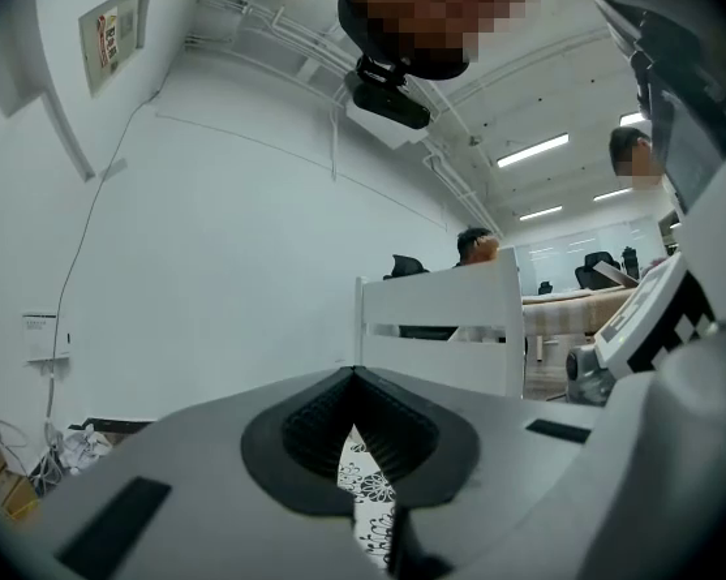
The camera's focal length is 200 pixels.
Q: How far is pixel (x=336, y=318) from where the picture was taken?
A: 1.6 metres
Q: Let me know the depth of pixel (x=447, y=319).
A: 0.3 metres
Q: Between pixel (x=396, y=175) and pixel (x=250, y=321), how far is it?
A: 2.4 metres
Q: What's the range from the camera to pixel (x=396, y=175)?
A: 2.4 metres
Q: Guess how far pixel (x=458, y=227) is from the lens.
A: 3.7 metres
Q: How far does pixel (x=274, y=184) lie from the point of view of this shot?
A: 1.3 metres
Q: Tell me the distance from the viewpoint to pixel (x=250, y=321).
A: 1.1 metres
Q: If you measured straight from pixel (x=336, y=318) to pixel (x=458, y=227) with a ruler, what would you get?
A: 3.3 metres
